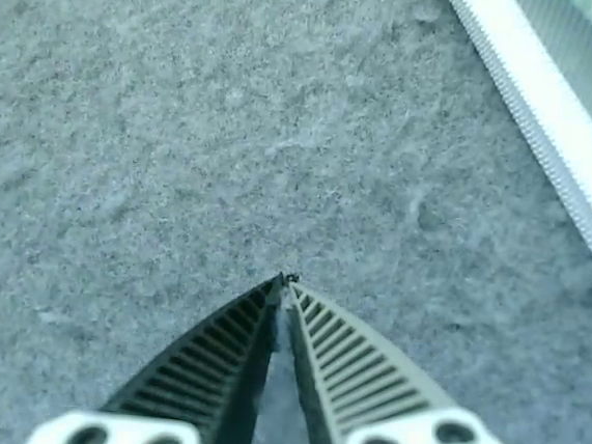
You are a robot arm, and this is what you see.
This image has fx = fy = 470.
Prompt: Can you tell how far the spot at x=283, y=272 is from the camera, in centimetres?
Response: About 14.4 cm.

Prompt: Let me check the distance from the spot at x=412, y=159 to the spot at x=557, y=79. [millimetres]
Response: About 42 mm.

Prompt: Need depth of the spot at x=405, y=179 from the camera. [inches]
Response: About 5.4 in.

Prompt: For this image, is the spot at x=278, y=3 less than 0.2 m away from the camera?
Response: Yes.

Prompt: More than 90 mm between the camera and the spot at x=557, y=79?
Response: Yes.

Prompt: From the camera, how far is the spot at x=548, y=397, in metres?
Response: About 0.121 m.

